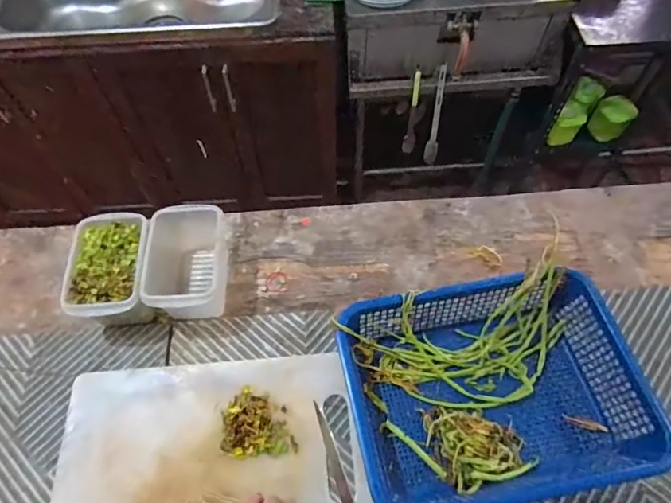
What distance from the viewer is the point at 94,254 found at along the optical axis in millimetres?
641

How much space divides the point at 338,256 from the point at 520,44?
91.8cm

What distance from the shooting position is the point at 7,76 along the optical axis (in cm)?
131.8

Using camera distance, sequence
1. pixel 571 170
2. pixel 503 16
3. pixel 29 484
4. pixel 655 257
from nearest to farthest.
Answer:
pixel 29 484 < pixel 655 257 < pixel 503 16 < pixel 571 170

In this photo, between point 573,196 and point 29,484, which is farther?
point 573,196

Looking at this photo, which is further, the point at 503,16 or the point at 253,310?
the point at 503,16

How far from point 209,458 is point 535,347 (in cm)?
45.9

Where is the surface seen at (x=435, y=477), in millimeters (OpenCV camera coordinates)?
(122, 277, 554)

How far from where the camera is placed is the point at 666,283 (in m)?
0.694

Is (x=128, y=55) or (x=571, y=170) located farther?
(x=571, y=170)

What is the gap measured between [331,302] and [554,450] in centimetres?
34.8

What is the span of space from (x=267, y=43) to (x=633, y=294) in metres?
1.004

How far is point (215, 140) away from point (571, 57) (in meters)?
1.023

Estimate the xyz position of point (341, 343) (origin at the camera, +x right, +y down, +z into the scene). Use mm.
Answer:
(7, 116, 573)

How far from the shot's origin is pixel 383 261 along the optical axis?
732 millimetres

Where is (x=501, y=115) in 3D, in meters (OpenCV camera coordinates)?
(0.504, -0.409, 1.434)

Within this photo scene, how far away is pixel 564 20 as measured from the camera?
1.227 meters

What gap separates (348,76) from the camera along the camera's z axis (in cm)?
132.0

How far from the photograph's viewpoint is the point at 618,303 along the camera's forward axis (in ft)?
2.217

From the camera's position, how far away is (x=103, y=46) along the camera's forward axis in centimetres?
129.9

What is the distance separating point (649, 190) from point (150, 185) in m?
1.374

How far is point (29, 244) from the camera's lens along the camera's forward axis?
2.541 ft

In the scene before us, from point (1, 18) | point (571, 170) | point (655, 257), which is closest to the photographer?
point (655, 257)
